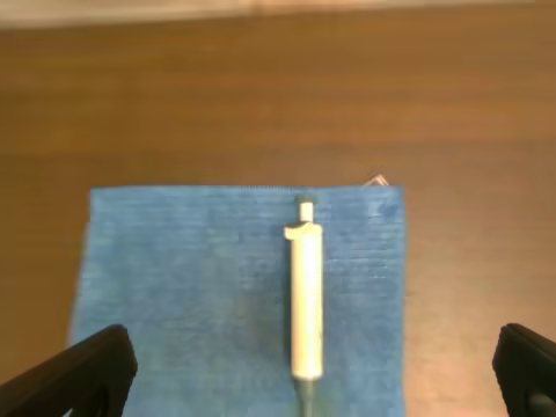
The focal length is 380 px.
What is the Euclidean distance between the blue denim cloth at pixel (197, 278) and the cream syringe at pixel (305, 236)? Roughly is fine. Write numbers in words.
Ten centimetres
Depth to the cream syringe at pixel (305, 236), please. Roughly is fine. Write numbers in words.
Thirty-one centimetres
